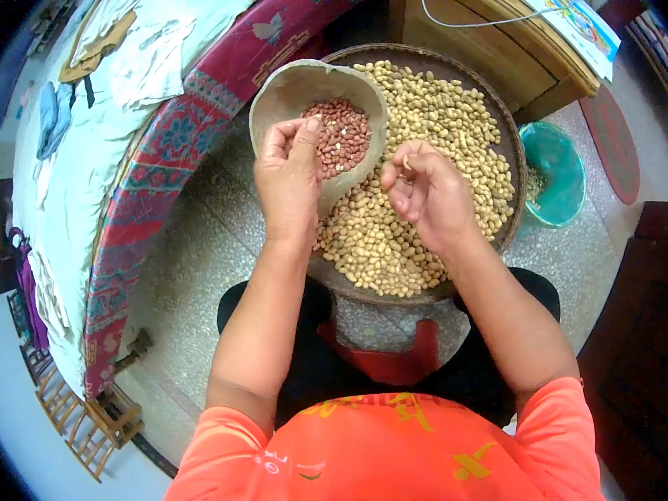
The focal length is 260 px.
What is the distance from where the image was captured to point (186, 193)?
0.806 meters

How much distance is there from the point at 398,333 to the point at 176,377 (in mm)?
979

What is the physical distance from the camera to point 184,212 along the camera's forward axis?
0.813 m

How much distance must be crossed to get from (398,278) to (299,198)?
260 mm

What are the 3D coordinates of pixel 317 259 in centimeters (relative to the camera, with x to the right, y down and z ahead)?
(-2.9, 1.5, 46.6)

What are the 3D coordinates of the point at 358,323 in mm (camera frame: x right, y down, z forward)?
(75, 225, 766)

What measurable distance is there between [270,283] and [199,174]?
0.748m

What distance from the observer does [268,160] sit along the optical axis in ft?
0.793

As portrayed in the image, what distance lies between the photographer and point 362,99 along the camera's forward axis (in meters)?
0.376

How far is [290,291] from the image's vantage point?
269 millimetres

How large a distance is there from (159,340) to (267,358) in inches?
37.61

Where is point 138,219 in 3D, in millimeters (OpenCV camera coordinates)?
(-412, -67, 420)

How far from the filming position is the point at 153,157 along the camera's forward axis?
1.142 feet

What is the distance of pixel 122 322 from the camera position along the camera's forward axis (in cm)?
55.1

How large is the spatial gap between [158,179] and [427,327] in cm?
77.7

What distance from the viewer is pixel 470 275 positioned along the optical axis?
23.3 cm

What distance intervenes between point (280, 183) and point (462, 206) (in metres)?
0.173

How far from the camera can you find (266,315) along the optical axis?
257 millimetres
